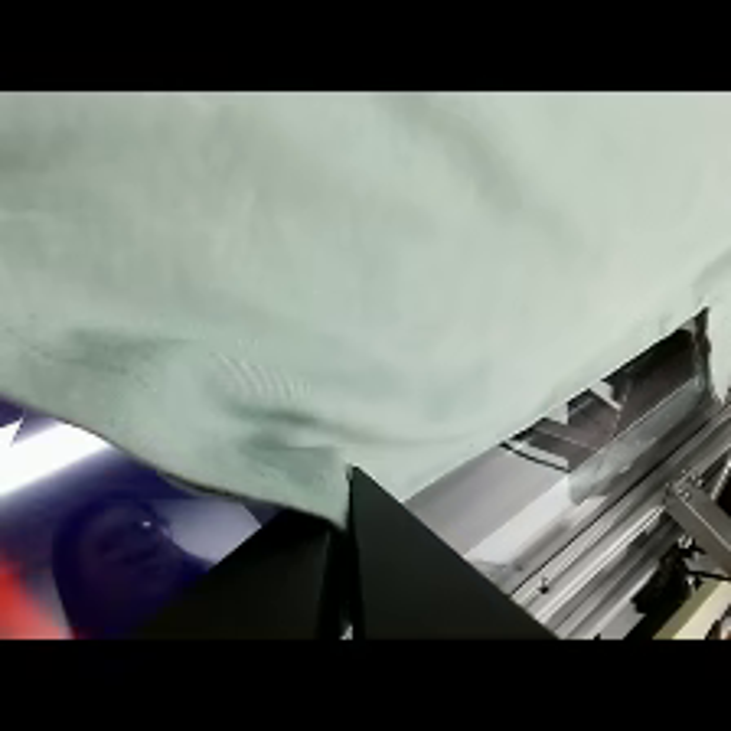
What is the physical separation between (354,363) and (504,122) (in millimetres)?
84

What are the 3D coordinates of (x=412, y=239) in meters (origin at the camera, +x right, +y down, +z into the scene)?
(0.021, -0.041, 0.233)

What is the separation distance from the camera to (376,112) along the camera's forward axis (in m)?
0.20

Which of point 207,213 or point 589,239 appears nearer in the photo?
point 207,213

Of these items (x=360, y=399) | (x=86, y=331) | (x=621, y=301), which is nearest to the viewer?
(x=86, y=331)

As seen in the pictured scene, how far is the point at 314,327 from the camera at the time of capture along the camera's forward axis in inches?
8.66

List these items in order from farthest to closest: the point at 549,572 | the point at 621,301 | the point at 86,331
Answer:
the point at 549,572 → the point at 621,301 → the point at 86,331

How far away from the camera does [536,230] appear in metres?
0.28

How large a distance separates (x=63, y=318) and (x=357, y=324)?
96 mm

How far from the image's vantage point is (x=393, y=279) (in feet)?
0.77

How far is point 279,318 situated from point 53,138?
0.08 m

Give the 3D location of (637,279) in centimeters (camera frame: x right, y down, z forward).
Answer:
(13.4, -4.5, 35.2)

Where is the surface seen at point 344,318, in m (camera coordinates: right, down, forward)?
(0.001, -0.017, 0.228)

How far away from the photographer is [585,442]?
0.42m

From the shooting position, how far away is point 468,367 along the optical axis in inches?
11.36

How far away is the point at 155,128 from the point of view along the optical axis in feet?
0.53

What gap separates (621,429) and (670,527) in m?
0.27

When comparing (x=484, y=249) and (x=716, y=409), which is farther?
(x=716, y=409)

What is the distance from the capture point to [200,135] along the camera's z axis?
16.9 centimetres

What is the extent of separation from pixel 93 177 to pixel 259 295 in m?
0.05

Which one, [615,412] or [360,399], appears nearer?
[360,399]

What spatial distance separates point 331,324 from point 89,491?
3.20 inches

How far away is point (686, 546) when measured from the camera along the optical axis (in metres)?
0.69
